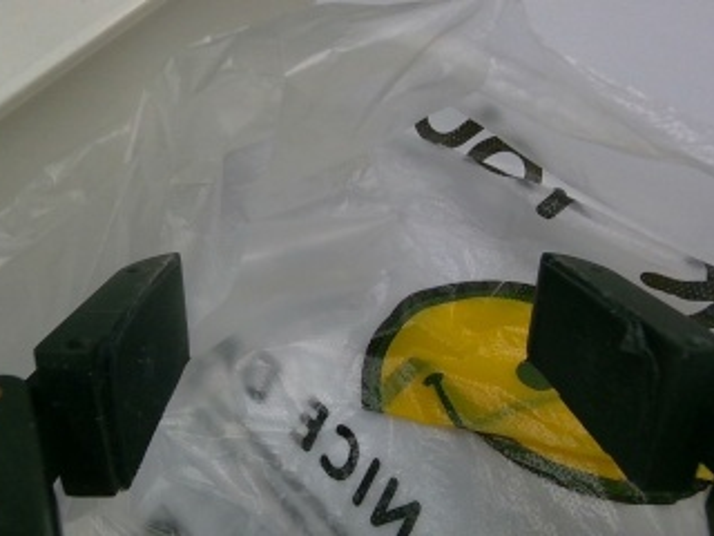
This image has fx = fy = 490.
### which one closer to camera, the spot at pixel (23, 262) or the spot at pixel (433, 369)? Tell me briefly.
The spot at pixel (23, 262) is closer to the camera.

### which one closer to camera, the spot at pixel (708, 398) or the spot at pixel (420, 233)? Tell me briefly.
The spot at pixel (708, 398) is closer to the camera.

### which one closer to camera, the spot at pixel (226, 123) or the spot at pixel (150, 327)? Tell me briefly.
The spot at pixel (150, 327) is closer to the camera.

